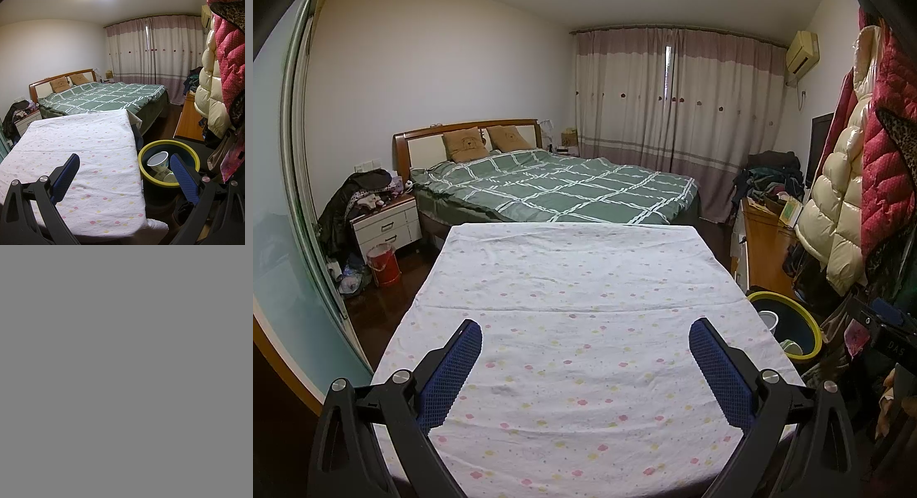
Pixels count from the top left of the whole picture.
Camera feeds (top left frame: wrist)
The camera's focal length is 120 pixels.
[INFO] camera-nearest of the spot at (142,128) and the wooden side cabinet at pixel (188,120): wooden side cabinet at pixel (188,120)
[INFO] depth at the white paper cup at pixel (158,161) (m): 0.42
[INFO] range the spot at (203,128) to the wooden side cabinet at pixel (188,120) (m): 0.21
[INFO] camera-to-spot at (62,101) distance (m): 1.82
